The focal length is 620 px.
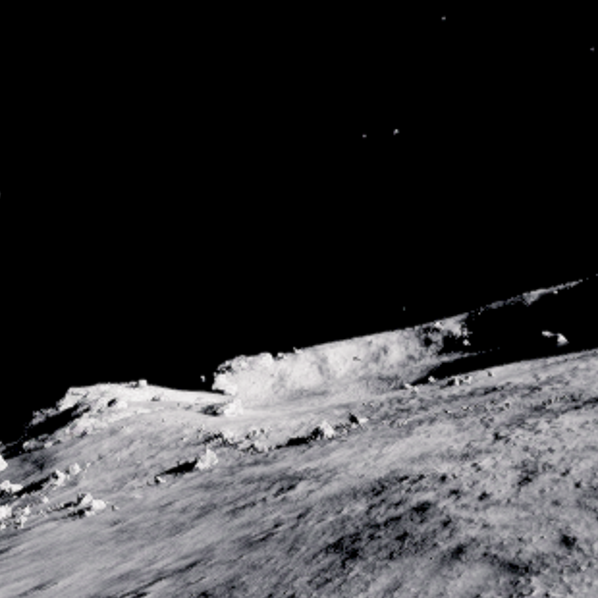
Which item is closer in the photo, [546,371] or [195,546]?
[195,546]

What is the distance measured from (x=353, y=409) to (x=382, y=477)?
5406cm

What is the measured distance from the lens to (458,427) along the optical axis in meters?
35.3

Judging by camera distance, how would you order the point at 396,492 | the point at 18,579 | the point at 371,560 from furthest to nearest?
the point at 18,579 → the point at 396,492 → the point at 371,560

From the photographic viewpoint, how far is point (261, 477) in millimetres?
35485

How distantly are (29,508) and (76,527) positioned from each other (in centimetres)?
2576

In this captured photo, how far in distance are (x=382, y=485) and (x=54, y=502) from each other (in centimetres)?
4398

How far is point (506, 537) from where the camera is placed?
411 inches

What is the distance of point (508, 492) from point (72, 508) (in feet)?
137

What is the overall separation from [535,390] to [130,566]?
34.2m

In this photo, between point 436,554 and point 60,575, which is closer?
point 436,554

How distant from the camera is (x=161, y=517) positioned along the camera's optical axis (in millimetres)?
28524

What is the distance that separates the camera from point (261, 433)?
7041 cm

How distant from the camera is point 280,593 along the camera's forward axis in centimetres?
1108

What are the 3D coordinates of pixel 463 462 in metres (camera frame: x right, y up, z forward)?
(5.78, -5.64, 20.80)

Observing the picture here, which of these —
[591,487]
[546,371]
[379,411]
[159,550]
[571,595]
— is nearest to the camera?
[571,595]

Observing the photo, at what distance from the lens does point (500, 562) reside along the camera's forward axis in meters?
9.20

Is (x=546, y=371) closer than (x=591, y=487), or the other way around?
(x=591, y=487)

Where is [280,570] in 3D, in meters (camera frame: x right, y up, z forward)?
(-0.26, -5.49, 12.81)

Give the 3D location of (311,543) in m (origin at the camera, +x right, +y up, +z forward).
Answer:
(0.41, -5.68, 14.58)

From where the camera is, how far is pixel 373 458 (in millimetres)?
30459

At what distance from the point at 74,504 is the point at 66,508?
170 centimetres

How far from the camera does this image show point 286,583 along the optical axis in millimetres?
11623
